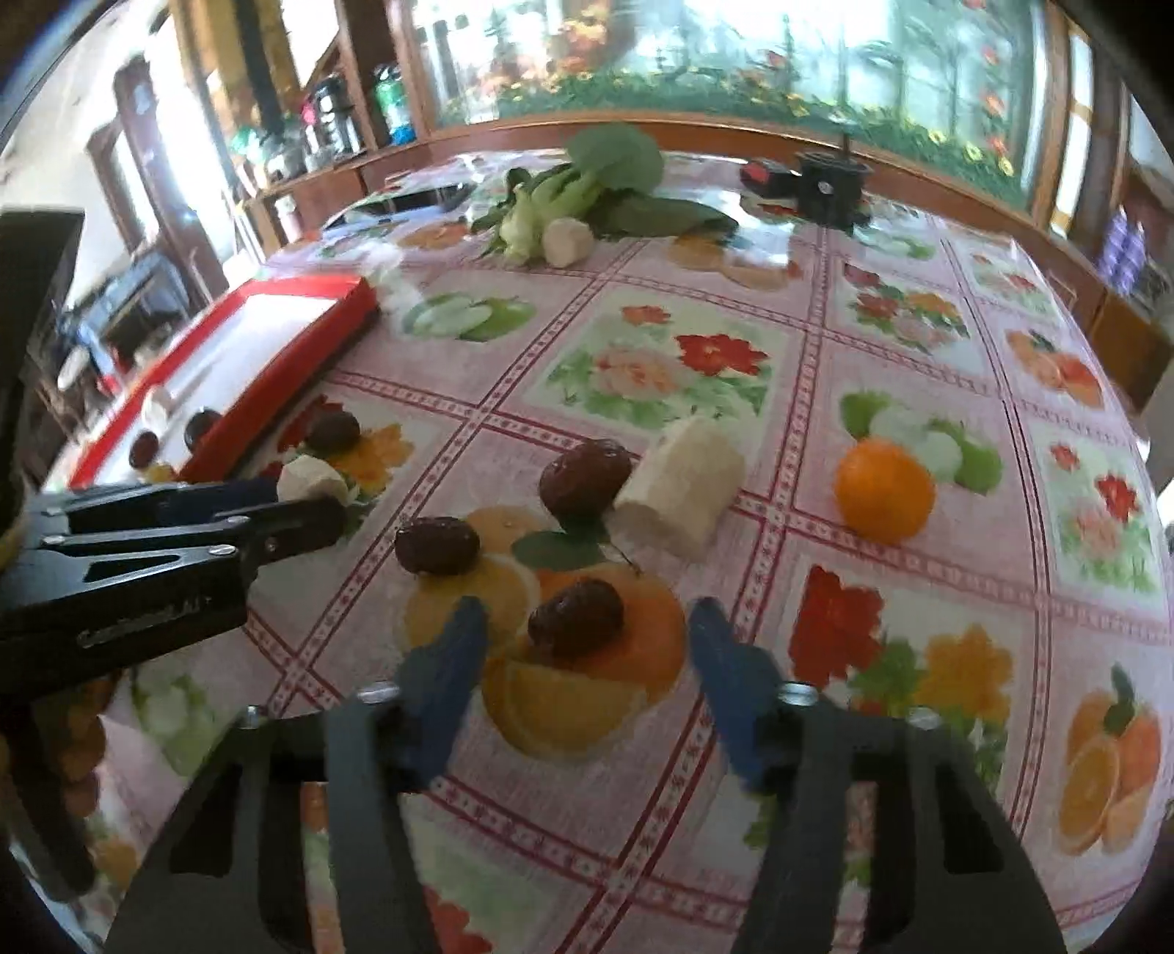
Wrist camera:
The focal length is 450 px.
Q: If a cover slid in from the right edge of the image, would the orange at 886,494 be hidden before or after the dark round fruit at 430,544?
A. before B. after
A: A.
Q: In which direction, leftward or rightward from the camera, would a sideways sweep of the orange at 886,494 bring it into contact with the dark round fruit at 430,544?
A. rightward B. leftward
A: B.
